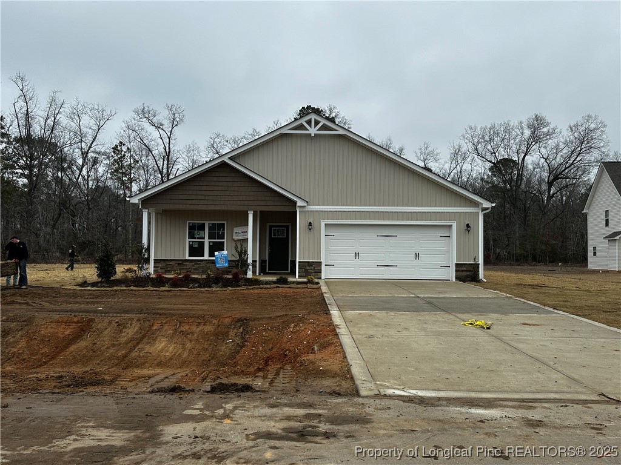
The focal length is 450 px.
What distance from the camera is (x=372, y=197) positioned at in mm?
17250

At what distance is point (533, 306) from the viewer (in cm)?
1101

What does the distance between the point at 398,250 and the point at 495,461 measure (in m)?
13.9

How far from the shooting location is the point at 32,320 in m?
9.51

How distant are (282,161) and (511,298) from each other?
962 cm

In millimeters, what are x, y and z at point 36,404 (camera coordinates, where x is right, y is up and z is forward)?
(-2969, -1871, 4906)

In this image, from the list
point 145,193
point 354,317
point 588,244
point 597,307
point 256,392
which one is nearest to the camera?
point 256,392

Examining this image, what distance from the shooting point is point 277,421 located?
4.20 meters

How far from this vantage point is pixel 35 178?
121 feet

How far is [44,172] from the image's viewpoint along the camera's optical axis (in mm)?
37469

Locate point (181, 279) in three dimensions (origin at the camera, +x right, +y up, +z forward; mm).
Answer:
(-4205, -1526, 14695)

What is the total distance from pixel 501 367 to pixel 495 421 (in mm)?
1894

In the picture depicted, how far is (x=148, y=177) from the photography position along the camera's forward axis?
4369 centimetres

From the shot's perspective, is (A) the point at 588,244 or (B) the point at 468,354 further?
(A) the point at 588,244

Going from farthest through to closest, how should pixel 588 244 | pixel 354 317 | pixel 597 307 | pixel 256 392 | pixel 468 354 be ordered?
pixel 588 244
pixel 597 307
pixel 354 317
pixel 468 354
pixel 256 392

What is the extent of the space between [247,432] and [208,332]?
510 cm

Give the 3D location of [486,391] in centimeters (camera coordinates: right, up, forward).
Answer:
(198, -179, 509)

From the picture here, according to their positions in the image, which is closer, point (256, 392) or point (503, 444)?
point (503, 444)

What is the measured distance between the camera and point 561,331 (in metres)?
8.26

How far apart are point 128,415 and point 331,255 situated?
42.7 ft

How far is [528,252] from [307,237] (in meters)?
31.9

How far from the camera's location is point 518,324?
8.77m

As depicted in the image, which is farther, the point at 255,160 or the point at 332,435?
the point at 255,160
